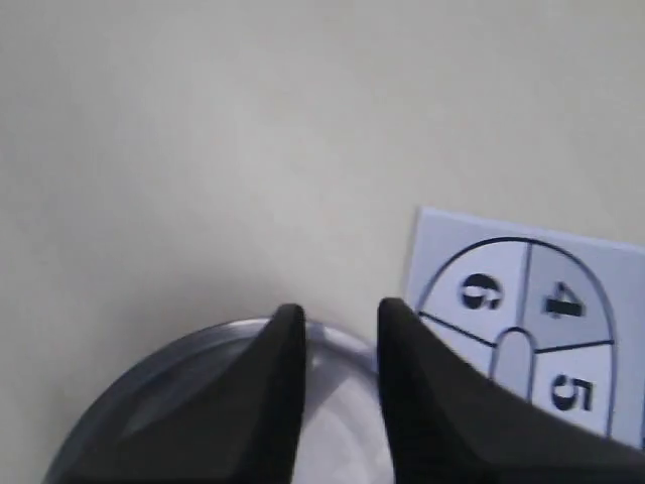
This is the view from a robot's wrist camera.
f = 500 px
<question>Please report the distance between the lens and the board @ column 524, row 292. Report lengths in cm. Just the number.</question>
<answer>27.3</answer>
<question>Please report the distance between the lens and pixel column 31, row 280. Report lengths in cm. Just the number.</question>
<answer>24.7</answer>
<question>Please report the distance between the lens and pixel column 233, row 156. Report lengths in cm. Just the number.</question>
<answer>26.5</answer>
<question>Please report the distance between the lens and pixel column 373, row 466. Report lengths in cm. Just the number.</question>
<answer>25.1</answer>
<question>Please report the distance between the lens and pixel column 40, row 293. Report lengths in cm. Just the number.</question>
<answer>24.6</answer>
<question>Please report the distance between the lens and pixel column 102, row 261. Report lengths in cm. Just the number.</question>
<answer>25.1</answer>
